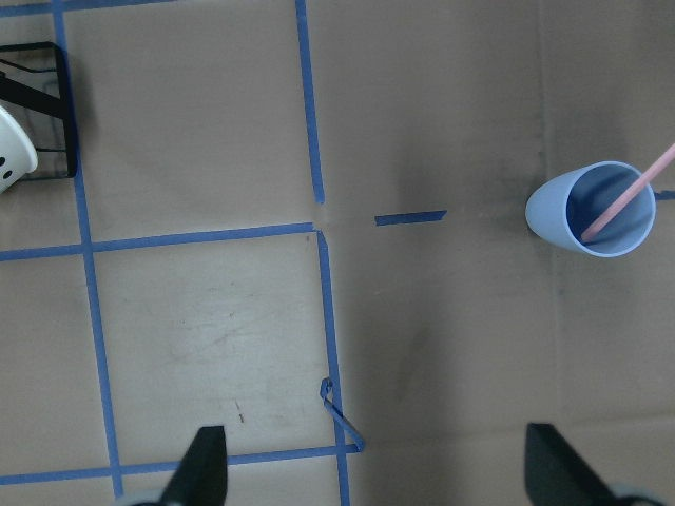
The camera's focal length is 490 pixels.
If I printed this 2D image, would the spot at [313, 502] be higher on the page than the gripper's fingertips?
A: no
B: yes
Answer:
A
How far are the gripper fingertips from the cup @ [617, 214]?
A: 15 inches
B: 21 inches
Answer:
A
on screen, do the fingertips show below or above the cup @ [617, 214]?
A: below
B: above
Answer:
A
